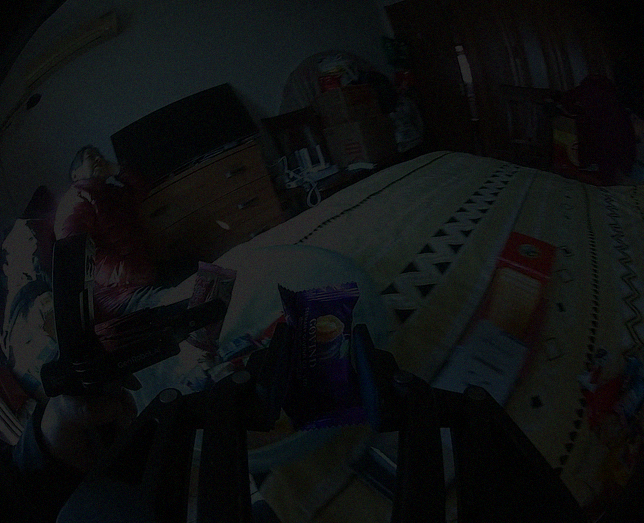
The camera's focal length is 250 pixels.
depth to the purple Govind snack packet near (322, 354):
4 inches
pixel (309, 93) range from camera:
61 inches
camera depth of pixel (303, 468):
9 inches
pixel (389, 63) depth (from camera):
73 inches
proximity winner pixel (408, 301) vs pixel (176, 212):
Pixel (408, 301)
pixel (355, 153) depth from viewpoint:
61 inches
